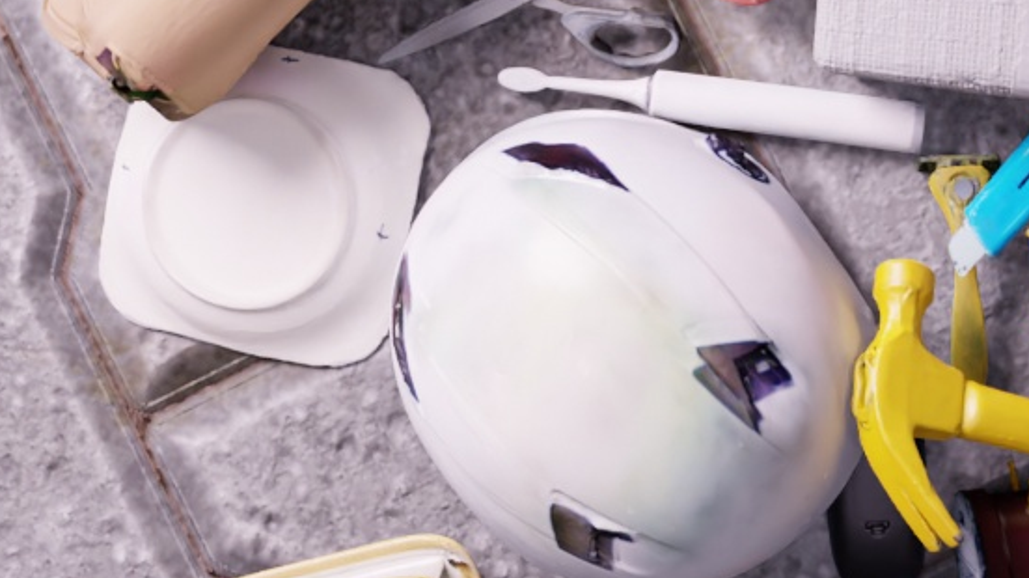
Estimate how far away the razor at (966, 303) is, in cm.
87.7
